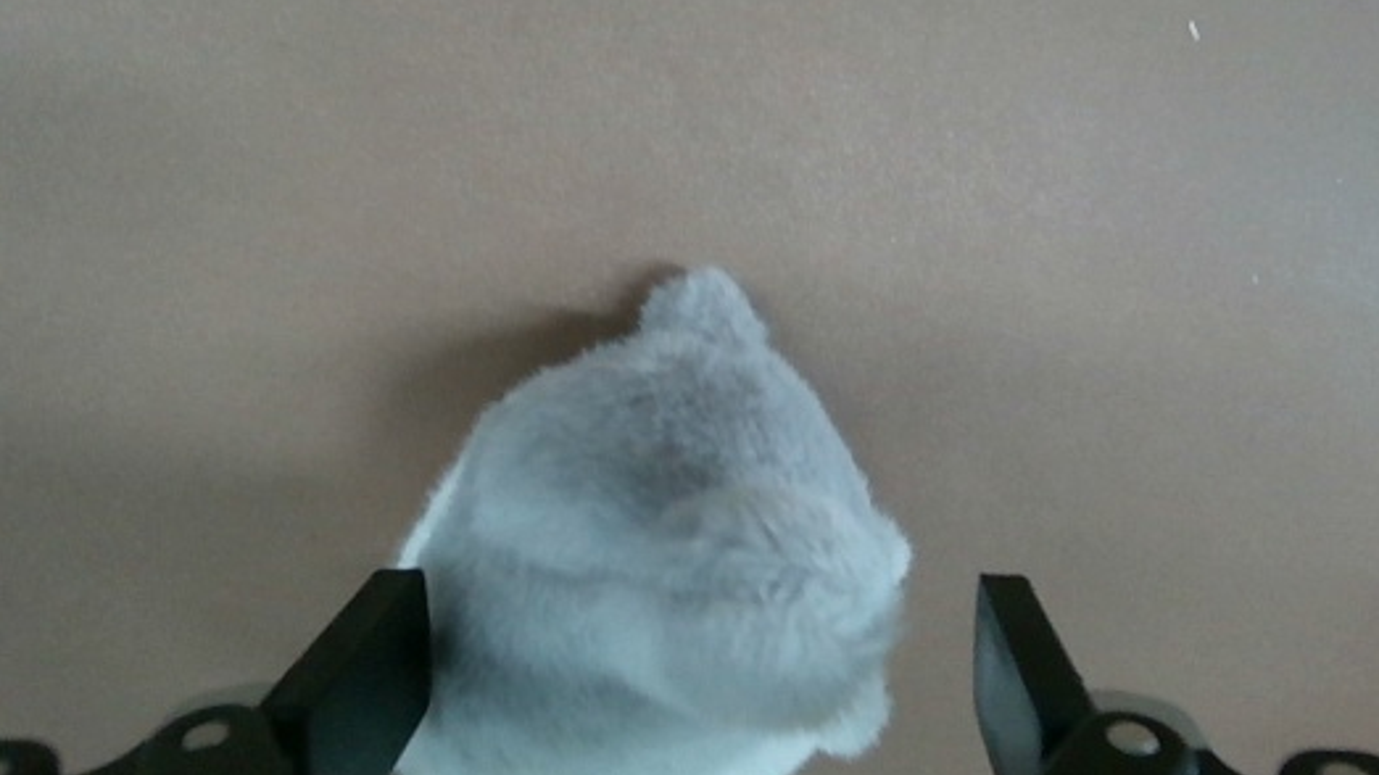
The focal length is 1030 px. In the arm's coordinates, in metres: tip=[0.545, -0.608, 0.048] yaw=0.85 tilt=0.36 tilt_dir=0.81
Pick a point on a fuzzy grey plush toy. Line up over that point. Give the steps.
Fuzzy grey plush toy: pixel (660, 557)
Where the gripper would land: (701, 639)
Error right in the picture ≈ -0.011 m
Error up in the picture ≈ 0.023 m
Picture right, in the arm's axes = (cos(yaw), sin(yaw)) = (cos(0.85), sin(0.85)) = (0.660, 0.751)
Picture up, in the arm's axes = (-sin(yaw), cos(yaw)) = (-0.751, 0.660)
Move = error right × picture right + error up × picture up = -0.011 × (0.660, 0.751) + 0.023 × (-0.751, 0.660) = (-0.025, 0.007) m
Target = tip + move = (0.545, -0.608) + (-0.025, 0.007) = (0.520, -0.601) m
Distance to move = √((-0.025)² + 0.007²) = 0.026 m
Lined up before moving (within 0.02 m)? 0.026 ≥ 0.02, so no
